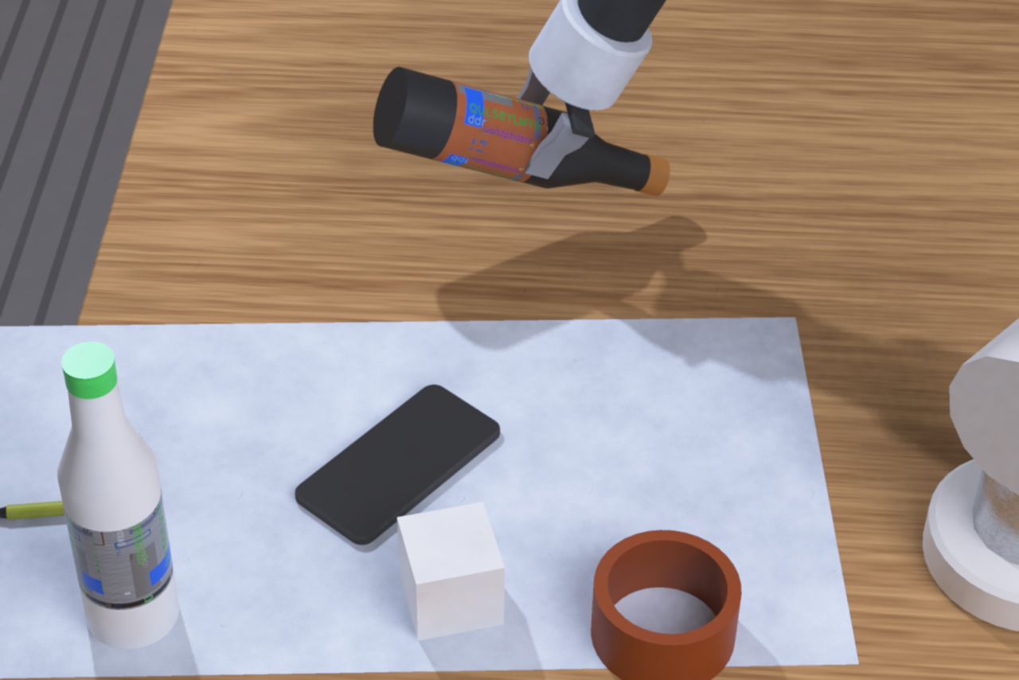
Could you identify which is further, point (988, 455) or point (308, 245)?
point (308, 245)

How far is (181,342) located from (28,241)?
1445 mm

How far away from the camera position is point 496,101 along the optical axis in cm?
156.4

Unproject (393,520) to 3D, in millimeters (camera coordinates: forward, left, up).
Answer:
(1436, 78, -122)

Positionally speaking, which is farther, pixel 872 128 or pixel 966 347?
pixel 872 128

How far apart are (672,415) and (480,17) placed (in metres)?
0.503

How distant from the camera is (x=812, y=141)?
1744 millimetres

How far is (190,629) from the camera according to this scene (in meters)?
1.374

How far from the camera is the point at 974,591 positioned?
4.503 feet

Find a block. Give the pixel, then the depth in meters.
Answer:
[450,571], 1.338 meters

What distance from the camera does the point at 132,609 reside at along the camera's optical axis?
1336mm

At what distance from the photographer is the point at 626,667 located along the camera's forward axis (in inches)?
52.68

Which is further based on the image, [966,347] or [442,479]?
[966,347]

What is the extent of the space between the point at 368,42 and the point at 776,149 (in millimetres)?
368

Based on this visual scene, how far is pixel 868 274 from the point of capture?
1628mm

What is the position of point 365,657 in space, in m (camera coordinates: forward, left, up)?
(1.360, 0.092, -0.203)

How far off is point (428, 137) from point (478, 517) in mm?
314

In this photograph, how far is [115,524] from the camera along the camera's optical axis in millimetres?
1279
